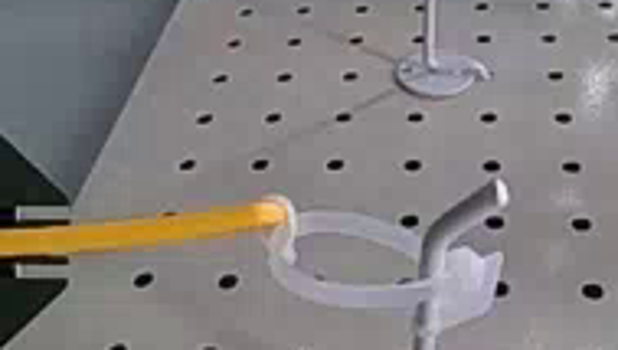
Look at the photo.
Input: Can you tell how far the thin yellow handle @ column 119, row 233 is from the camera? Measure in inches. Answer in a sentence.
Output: Along the camera's viewing axis, the thin yellow handle @ column 119, row 233 is 5.0 inches out.
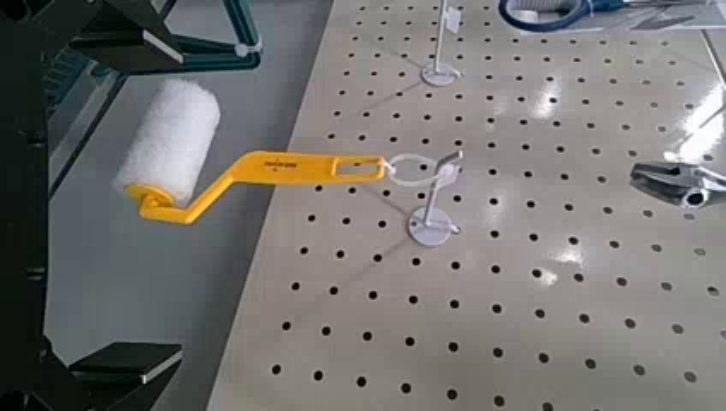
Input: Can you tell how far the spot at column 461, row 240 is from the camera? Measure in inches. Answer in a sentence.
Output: Along the camera's viewing axis, the spot at column 461, row 240 is 11.1 inches out.
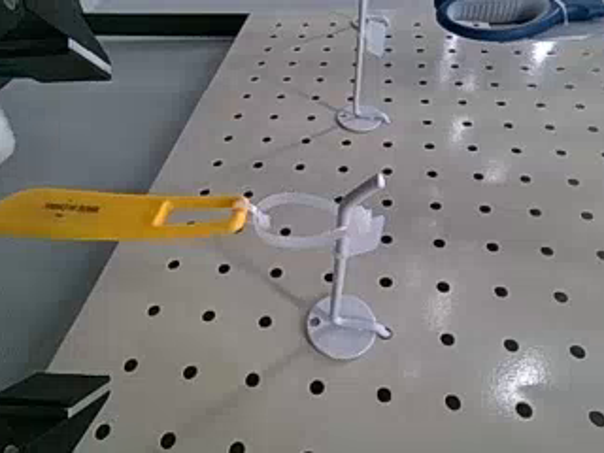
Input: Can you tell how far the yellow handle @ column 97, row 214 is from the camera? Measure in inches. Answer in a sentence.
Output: Along the camera's viewing axis, the yellow handle @ column 97, row 214 is 5.6 inches out.
